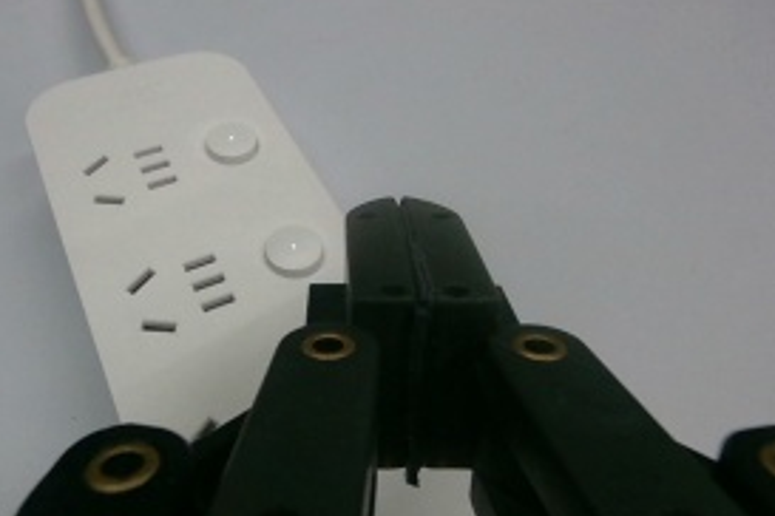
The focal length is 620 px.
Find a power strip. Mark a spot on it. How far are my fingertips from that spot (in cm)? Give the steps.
Where the fingertips would meet: at (379, 254), depth ≈ 10.8 cm
Power strip: at (200, 216), depth ≈ 15.9 cm
Forward = object depth − fingertip depth = 15.9 − 10.8 = 5.1 cm
Right of the fingertips ≈ -4.4 cm
Down from the fingertips ≈ -1.2 cm
Straight-line distance = √(forward² + right² + down²) = √(5.1² + (-4.4)² + (-1.2)²) = 6.8 cm
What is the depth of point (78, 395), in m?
0.161
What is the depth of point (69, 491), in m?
0.058
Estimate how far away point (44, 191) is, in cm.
20.3
